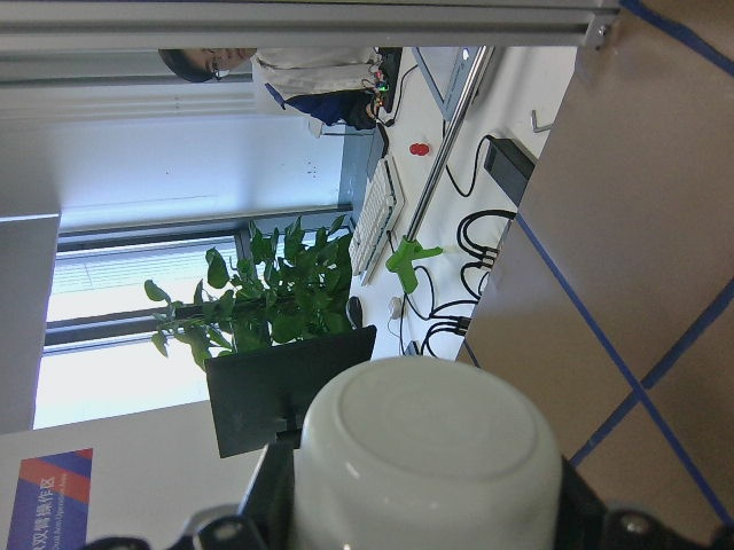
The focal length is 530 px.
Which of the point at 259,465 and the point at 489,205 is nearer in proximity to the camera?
the point at 259,465

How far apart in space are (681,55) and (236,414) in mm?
970

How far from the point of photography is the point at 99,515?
2.23 meters

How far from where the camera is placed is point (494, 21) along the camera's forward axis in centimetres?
40.2

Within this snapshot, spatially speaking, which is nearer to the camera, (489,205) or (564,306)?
(564,306)

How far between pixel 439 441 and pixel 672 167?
0.39m

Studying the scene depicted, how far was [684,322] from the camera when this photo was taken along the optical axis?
1.362 ft

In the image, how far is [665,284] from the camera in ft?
1.40

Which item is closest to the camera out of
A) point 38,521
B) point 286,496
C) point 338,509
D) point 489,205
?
point 338,509

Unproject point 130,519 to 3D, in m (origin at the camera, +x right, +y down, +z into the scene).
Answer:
(-1.002, 1.026, 2.226)

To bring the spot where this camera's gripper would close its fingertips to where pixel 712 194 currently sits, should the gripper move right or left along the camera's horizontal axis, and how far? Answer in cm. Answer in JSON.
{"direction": "right", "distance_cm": 23.3}

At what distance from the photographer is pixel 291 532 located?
125 mm

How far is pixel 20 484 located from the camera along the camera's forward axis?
2.29 meters

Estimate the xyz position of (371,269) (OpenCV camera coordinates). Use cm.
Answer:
(0.4, -1.4, 145.0)

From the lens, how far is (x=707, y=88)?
0.37 m

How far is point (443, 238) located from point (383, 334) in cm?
49.9

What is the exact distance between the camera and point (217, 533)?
105 millimetres

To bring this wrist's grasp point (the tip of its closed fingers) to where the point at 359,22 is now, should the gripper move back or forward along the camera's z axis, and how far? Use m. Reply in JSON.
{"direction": "forward", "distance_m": 0.215}

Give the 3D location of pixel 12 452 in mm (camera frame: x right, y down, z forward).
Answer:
(-1618, 803, 2399)

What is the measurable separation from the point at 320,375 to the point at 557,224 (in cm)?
64.4

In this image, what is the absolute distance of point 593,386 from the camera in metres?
0.53

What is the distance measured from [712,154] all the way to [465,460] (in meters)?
0.37

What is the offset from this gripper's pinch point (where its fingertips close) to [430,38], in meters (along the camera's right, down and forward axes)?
(0.034, -0.234, 0.238)

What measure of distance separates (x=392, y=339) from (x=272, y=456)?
1216 millimetres

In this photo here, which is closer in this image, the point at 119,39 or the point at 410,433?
the point at 410,433

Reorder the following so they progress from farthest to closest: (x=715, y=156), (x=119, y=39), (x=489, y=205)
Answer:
(x=489, y=205) > (x=715, y=156) > (x=119, y=39)

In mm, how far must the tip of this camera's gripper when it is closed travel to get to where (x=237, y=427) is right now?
1056
